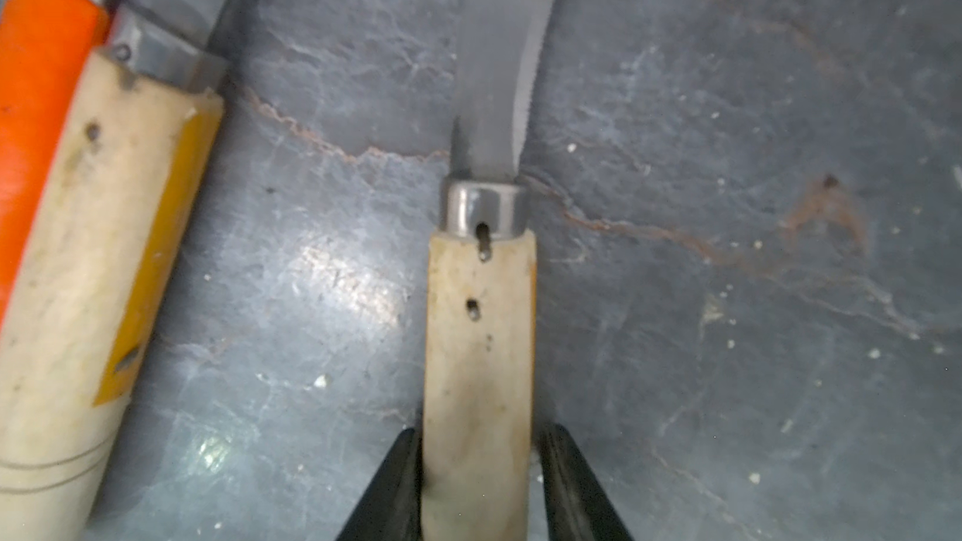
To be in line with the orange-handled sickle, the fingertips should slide 8.4 cm to the left.
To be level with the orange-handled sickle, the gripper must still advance 2.0 cm.
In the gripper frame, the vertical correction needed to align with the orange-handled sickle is 8.6 cm up.
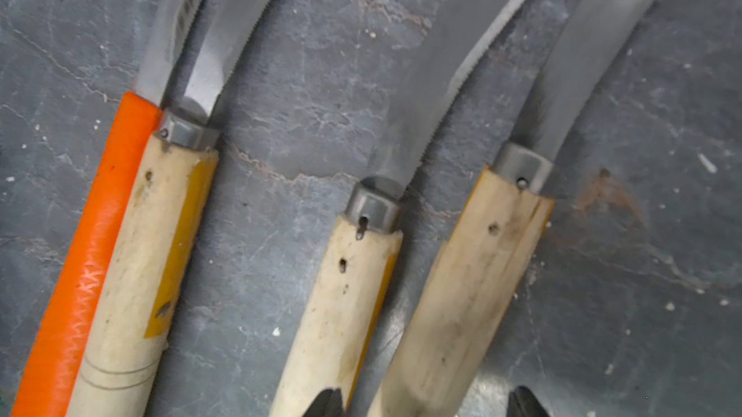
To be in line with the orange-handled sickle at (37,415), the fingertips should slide 14.8 cm to the left.
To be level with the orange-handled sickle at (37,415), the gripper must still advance 2.9 cm.
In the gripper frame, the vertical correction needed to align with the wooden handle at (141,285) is 0.7 cm up.
